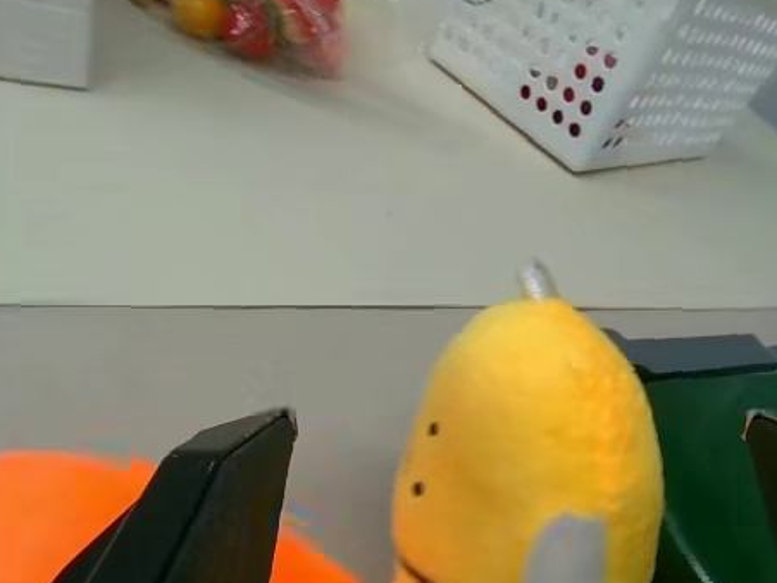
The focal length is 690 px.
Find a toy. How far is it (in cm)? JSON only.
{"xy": [528, 487], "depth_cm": 10.8}
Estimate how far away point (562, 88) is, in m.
0.42
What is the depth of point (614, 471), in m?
0.10
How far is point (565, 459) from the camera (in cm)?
10.7
